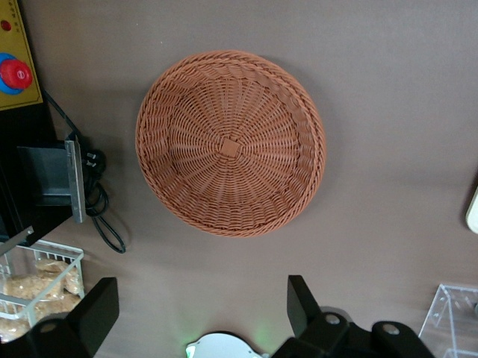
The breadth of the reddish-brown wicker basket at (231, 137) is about 29 cm.
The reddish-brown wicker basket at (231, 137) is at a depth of 47 cm.
